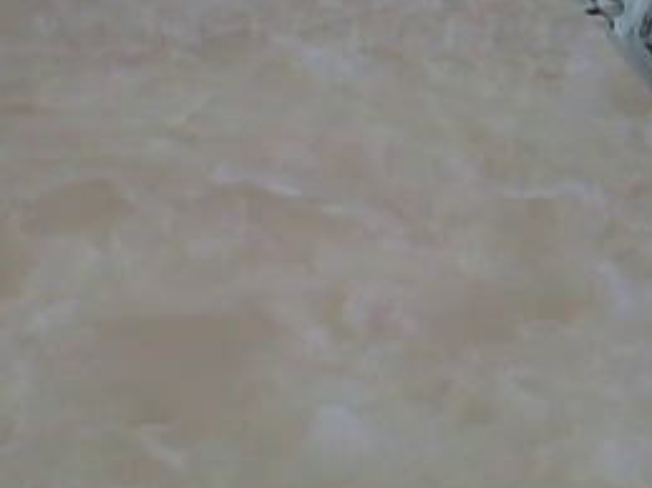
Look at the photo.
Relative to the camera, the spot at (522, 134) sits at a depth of 404 millimetres.
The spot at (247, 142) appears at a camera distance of 374 millimetres.
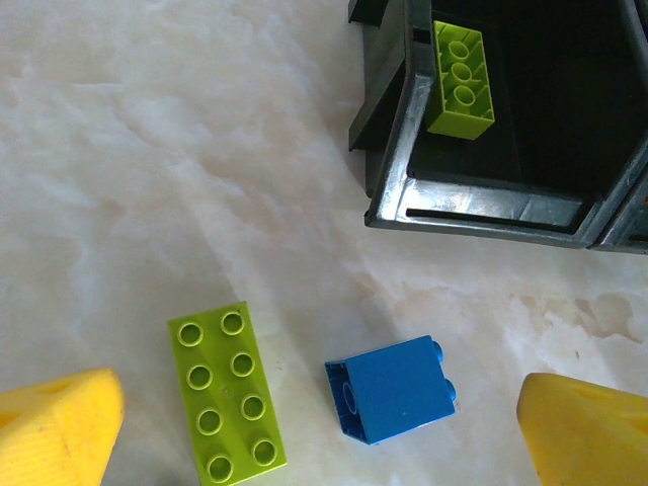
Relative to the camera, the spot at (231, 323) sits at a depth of 156 millimetres.
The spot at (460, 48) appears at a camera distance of 231 millimetres.
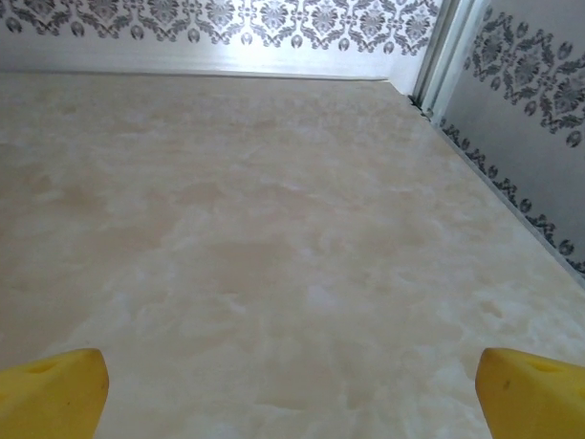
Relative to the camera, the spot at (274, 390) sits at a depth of 181 millimetres.
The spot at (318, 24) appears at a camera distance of 442 millimetres.
